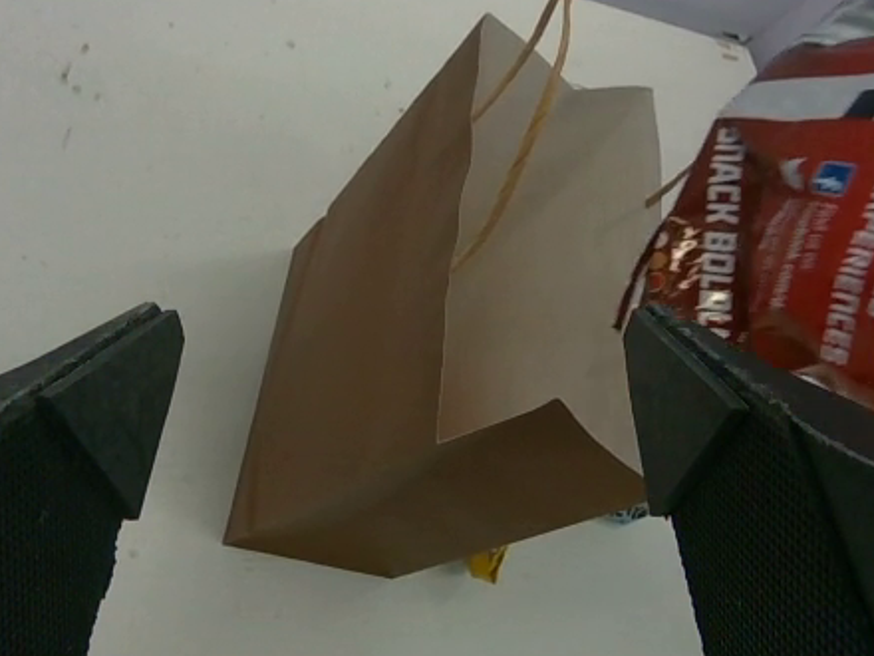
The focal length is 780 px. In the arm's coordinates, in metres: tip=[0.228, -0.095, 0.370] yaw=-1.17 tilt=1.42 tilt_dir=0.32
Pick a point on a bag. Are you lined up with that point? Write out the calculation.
Bag: pixel (443, 412)
Going straight down, the gripper lands at: (117, 587)
Offset right in the image: about 0.063 m
Offset up in the image: about 0.029 m
Image right, in the arm's axes = (cos(yaw), sin(yaw)) = (cos(-1.17), sin(-1.17)) = (0.390, -0.921)
Image up, in the arm's axes = (-sin(yaw), cos(yaw)) = (0.921, 0.390)
Move = offset right * image right + offset up * image up = 0.063 * (0.390, -0.921) + 0.029 * (0.921, 0.390) = (0.051, -0.047) m
Goal = tip + move = (0.228, -0.095) + (0.051, -0.047) = (0.279, -0.142) m
Length of the move = sqrt(0.051^2 + (-0.047)^2) = 0.069 m
Lined up (within 0.02 m)? 0.069 >= 0.02, so no
